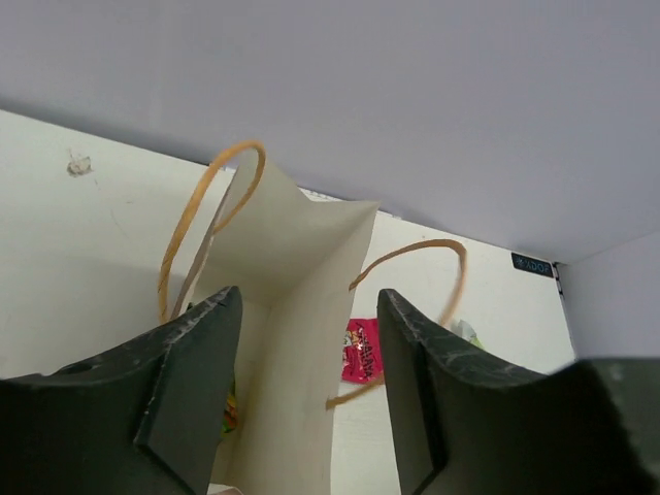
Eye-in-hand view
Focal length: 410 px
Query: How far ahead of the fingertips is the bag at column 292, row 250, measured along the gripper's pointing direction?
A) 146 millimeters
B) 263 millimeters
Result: A
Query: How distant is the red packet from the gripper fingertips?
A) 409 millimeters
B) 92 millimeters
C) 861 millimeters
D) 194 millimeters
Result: A
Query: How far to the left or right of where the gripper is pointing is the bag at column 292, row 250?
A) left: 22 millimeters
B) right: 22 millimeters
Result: A
